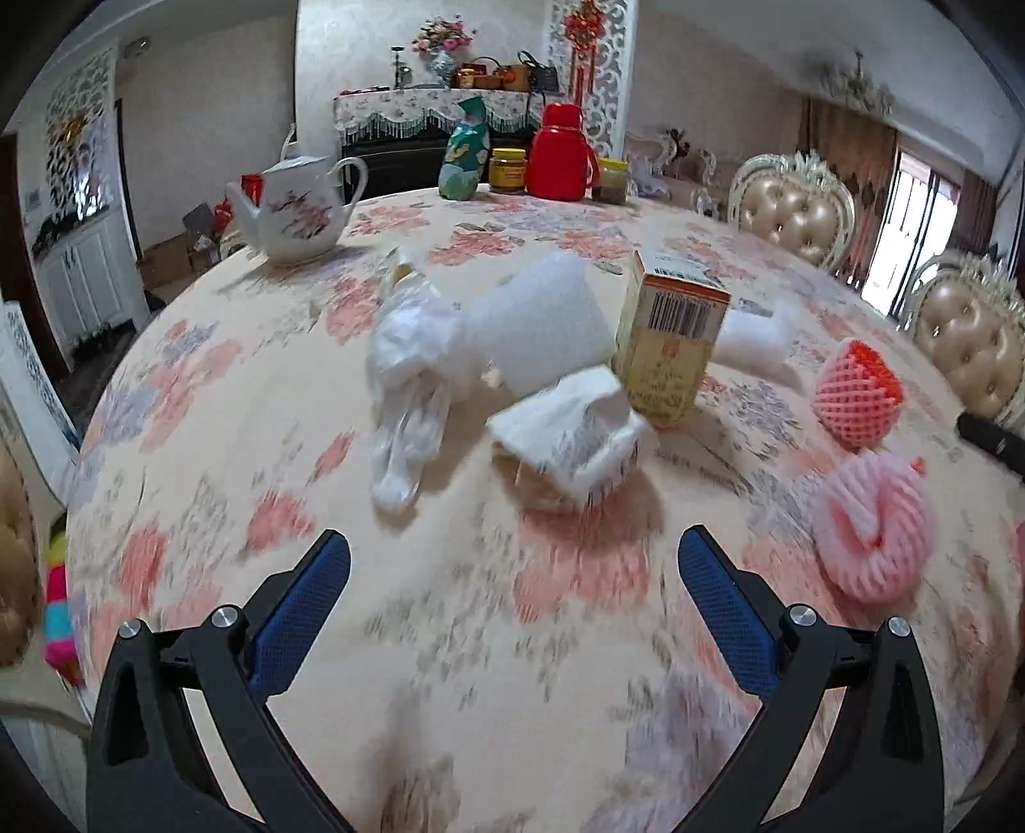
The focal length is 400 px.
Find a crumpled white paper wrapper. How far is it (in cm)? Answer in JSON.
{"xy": [571, 436], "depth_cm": 17.4}
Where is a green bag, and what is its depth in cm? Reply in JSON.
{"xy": [464, 154], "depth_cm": 67.4}
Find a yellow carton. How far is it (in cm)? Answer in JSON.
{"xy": [673, 340], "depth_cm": 20.4}
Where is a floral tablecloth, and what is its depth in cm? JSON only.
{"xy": [448, 641], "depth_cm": 14.1}
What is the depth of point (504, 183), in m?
0.795
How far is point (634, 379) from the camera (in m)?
0.224
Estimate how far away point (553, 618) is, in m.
0.152
